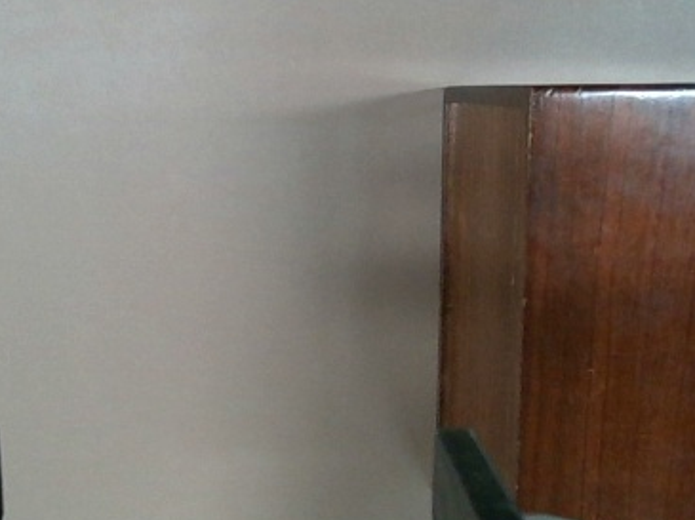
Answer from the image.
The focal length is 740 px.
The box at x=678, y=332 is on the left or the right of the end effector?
Right.
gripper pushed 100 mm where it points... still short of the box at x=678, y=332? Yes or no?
Yes.
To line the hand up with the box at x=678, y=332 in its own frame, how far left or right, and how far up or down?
231 mm right, 34 mm down.
